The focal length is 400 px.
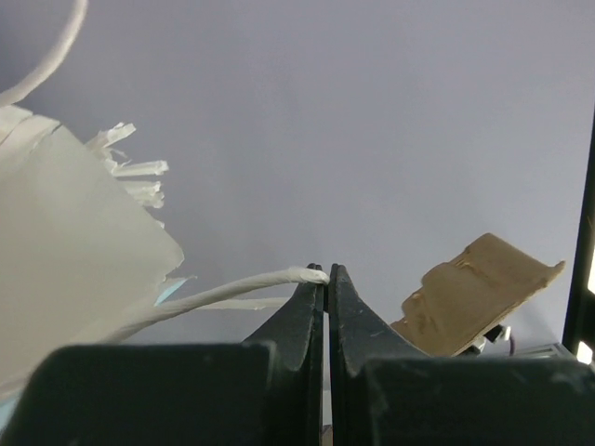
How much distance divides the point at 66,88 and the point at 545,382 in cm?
74.8

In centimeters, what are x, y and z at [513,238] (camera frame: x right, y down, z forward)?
(42.0, 3.0, 74.9)

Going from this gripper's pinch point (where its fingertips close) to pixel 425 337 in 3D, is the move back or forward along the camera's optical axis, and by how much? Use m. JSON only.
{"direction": "forward", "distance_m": 0.116}

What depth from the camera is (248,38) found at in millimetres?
619

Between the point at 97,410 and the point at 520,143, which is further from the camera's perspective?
the point at 520,143

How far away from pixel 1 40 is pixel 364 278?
694mm

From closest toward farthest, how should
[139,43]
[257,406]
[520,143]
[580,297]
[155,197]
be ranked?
[257,406], [155,197], [139,43], [520,143], [580,297]

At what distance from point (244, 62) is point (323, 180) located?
0.23m

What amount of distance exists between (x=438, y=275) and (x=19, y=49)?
0.68 m

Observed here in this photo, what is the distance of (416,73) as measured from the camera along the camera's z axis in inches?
25.11

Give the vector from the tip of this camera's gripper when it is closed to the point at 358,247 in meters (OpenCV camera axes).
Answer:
(0.105, 0.027, 0.605)

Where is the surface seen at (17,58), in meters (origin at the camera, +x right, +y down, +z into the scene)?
(-0.413, -0.244, 0.620)

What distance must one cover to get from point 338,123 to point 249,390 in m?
0.67

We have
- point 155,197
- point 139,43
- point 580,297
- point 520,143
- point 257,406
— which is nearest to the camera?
point 257,406

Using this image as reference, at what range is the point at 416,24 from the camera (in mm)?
610

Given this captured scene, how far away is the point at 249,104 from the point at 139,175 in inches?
8.15

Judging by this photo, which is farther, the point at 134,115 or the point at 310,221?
the point at 310,221

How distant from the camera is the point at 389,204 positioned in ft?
2.37

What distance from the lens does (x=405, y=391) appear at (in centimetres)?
3.1

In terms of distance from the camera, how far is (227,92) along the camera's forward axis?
649 millimetres

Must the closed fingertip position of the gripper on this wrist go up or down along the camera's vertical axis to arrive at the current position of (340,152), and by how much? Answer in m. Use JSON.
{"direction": "up", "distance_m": 0.140}

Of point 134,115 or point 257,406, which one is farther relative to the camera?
point 134,115

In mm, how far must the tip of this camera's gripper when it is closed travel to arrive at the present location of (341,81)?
556

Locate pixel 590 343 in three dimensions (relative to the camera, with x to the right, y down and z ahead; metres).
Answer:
(1.777, 0.730, 2.285)

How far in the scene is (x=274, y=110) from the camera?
66.0cm

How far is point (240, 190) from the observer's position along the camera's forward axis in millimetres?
711

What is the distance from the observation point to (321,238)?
2.449 ft
